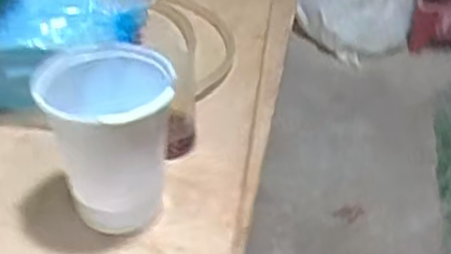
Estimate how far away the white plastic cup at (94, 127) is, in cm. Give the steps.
Opposite edges: (108, 43), (108, 234)
Real span: about 16.6 cm
Span in the image = 234 - 43 = 191 px
Focal length: about 730 px
Depth = focal length * real span / span in the image = 730 * 16.6 / 191 = 63.4 cm
